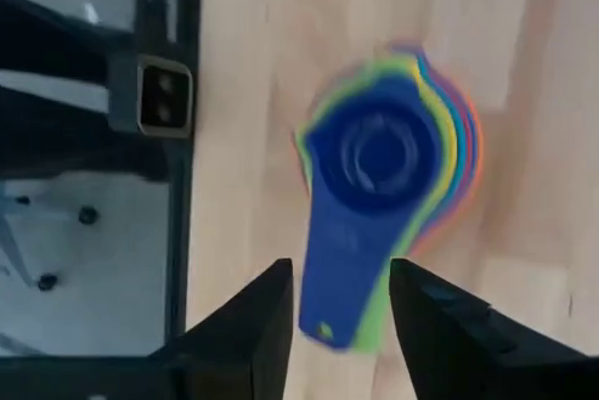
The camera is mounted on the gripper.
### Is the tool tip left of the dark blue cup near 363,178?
Yes

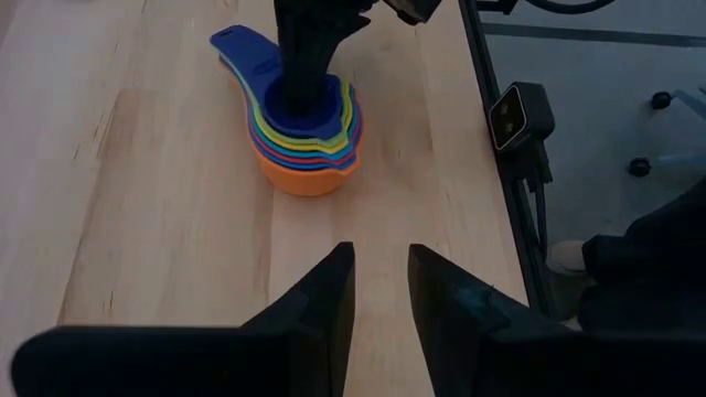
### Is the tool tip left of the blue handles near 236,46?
No

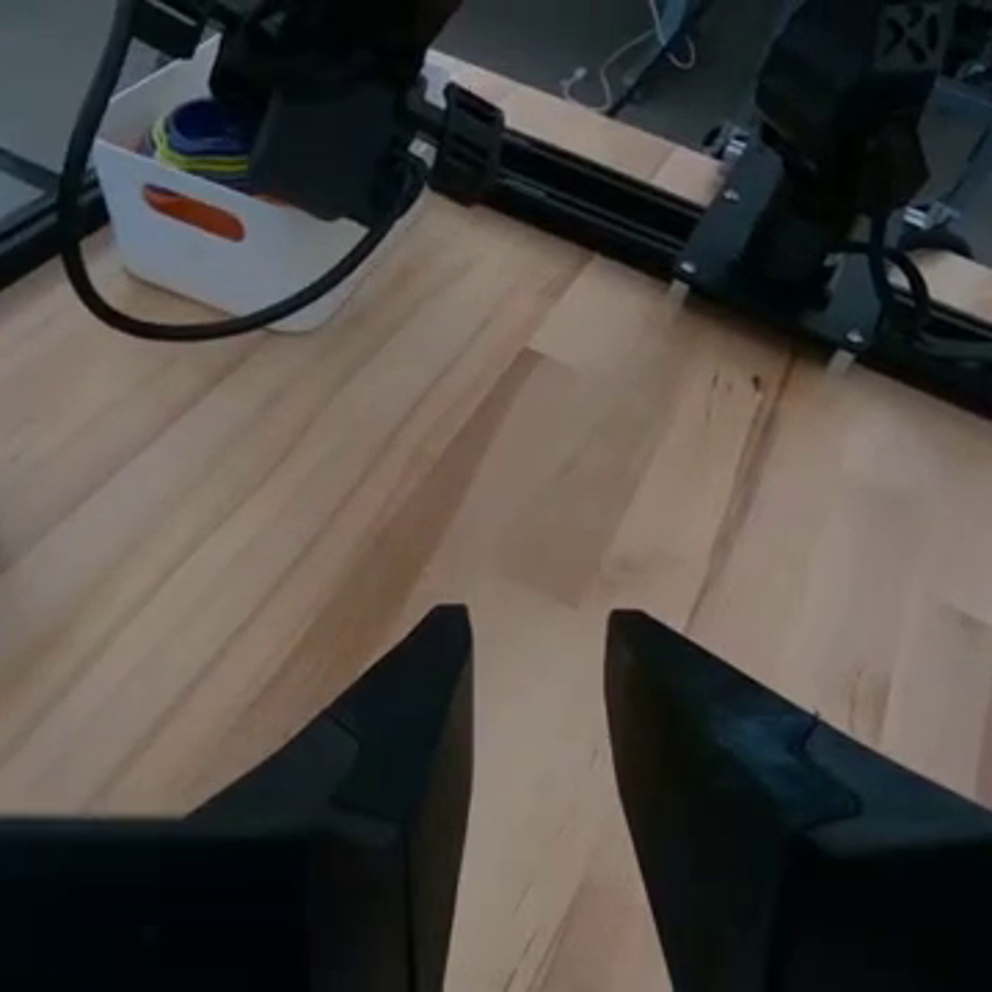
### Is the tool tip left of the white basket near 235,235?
No

